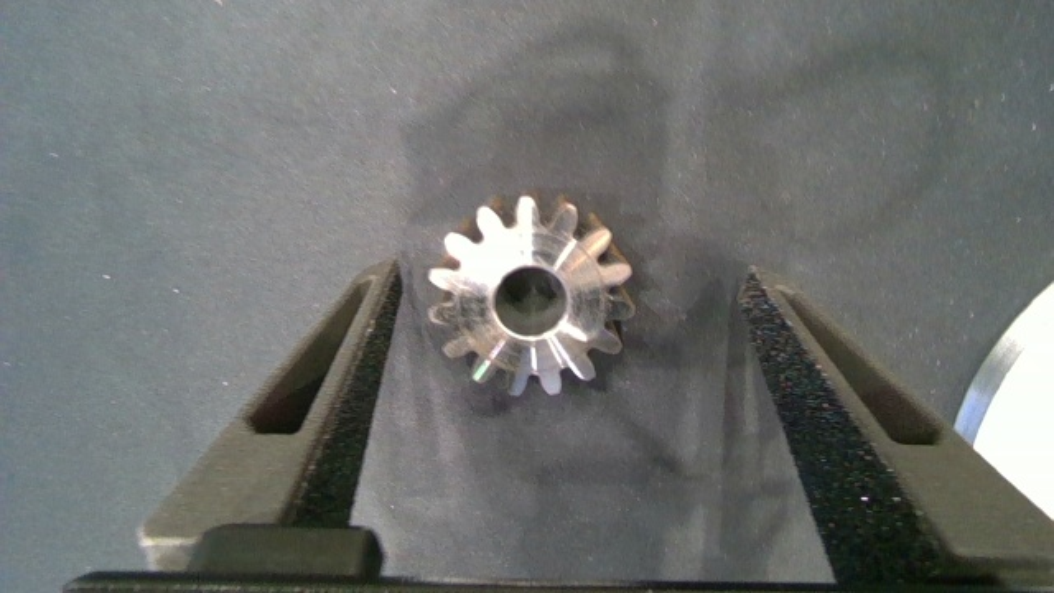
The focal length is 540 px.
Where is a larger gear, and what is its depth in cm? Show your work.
Location: (536, 298)
Edges: (527, 196), (534, 374)
Span in the image = sqrt((534 - 527)**2 + (374 - 196)**2) = 178 px
True span ~ 3.9 cm
Depth = focal length * true span / span in the image = 540 * 3.9 / 178 = 11.8 cm
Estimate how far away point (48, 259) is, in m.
0.139
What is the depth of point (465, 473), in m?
0.155
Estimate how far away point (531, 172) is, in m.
0.129
